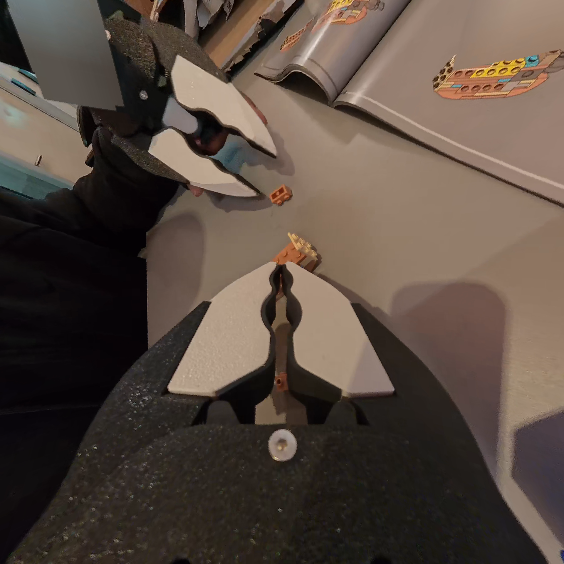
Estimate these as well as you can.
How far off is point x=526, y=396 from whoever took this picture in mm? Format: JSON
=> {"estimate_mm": 98}
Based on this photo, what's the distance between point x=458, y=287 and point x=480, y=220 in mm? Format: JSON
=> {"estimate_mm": 36}
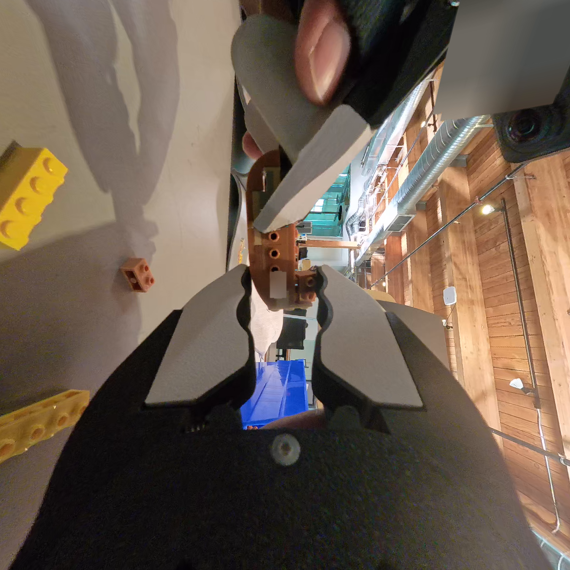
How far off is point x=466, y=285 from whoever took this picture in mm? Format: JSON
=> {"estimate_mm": 3364}
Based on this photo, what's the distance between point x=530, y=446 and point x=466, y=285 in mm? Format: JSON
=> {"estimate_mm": 1978}
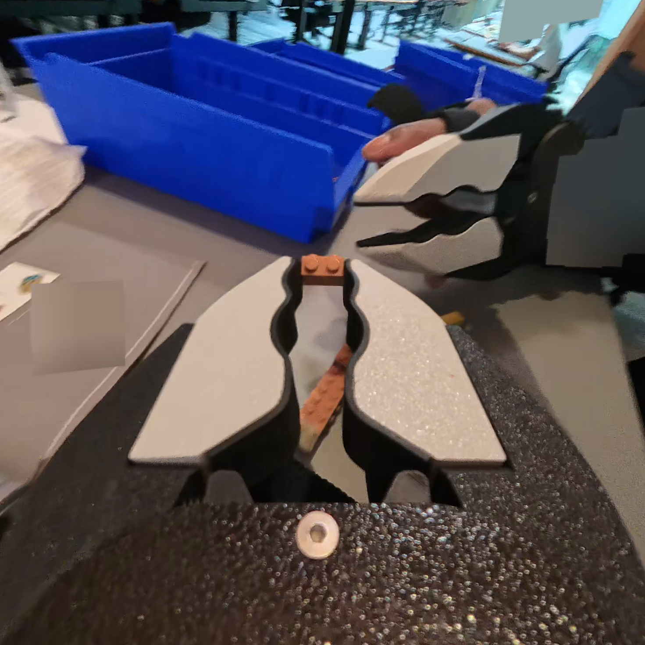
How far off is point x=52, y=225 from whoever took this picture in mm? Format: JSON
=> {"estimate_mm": 287}
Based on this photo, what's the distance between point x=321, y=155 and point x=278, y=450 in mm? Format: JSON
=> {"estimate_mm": 242}
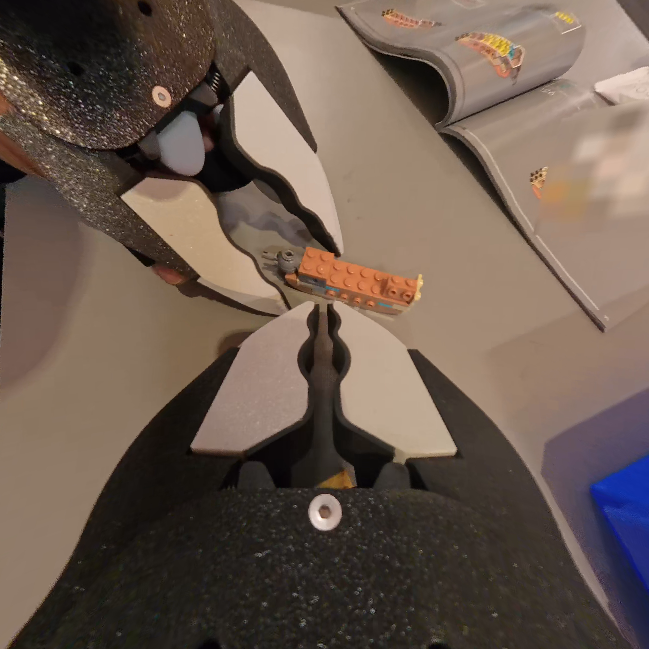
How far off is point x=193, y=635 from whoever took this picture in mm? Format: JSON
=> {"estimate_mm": 37}
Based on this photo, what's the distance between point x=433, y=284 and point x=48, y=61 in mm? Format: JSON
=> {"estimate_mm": 195}
